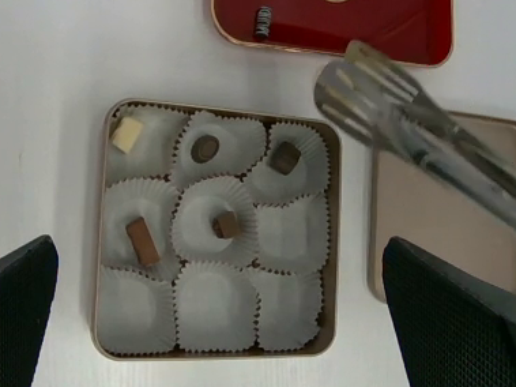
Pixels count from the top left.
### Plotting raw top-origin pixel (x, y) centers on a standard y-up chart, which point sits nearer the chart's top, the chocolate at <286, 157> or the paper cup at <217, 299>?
the paper cup

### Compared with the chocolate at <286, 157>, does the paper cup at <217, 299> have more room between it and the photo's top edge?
yes

